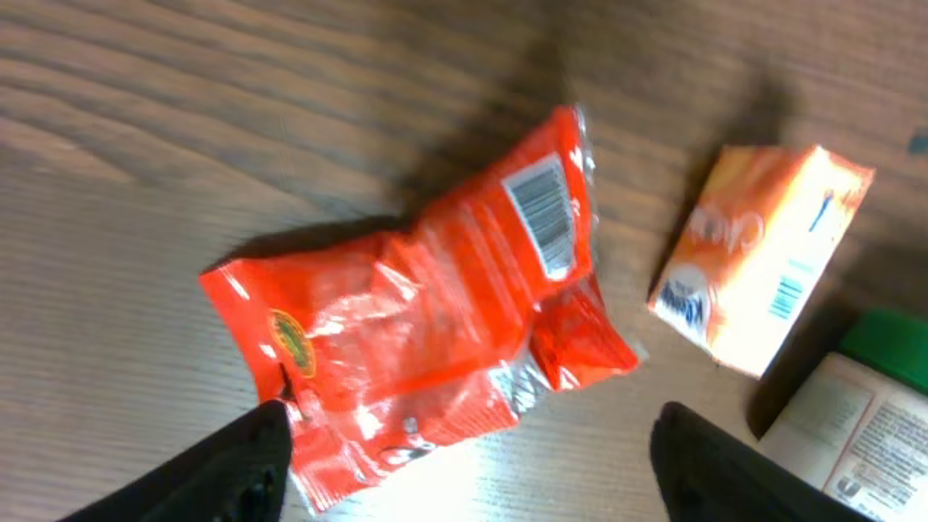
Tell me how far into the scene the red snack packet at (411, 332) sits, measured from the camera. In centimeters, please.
16.0
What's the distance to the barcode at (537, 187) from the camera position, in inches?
6.1
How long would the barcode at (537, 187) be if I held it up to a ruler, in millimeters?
35
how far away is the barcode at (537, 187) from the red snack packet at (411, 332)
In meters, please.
0.064
